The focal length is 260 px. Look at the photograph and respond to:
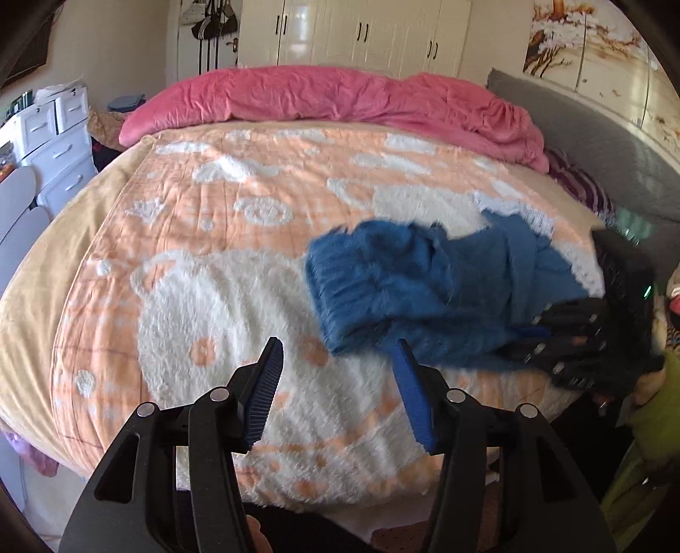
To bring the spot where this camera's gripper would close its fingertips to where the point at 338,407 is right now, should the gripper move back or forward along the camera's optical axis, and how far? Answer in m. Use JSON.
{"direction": "forward", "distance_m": 0.033}

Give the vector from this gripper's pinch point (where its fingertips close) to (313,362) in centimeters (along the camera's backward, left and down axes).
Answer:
(-5.3, 1.7, 2.5)

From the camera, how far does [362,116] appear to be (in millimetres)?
761

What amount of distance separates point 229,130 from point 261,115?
0.551 feet

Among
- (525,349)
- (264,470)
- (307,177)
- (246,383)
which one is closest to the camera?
(246,383)

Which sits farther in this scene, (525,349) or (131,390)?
(525,349)

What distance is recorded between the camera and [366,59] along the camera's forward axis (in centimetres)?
193.1

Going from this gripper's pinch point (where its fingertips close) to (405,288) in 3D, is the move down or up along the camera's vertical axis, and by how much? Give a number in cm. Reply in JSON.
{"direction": "up", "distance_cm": 2.9}

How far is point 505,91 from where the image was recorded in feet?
4.481

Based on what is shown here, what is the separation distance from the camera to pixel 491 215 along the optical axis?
38.3 cm

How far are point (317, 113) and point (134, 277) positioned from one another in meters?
0.753

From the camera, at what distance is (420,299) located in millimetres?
167

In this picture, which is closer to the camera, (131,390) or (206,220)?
(131,390)

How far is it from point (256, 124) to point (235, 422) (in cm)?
77.4

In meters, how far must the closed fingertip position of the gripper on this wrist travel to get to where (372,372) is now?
0.069

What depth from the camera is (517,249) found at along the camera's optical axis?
294 mm

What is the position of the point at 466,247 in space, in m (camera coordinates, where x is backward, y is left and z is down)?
(-0.270, -0.148, -0.037)

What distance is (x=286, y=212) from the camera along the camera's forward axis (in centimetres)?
31.5

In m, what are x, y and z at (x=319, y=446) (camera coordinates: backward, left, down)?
(-0.146, 0.012, 0.108)

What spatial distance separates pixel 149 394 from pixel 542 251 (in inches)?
21.15

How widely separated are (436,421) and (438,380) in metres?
0.021

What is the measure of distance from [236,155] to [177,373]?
40.6 centimetres

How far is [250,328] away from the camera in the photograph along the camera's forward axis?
0.625ft

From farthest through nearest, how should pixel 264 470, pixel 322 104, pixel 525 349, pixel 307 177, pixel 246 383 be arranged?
pixel 322 104, pixel 307 177, pixel 525 349, pixel 264 470, pixel 246 383

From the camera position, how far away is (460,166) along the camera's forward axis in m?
0.581

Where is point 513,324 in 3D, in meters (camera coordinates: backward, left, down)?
(-0.215, -0.177, 0.044)

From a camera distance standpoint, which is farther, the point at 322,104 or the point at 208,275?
the point at 322,104
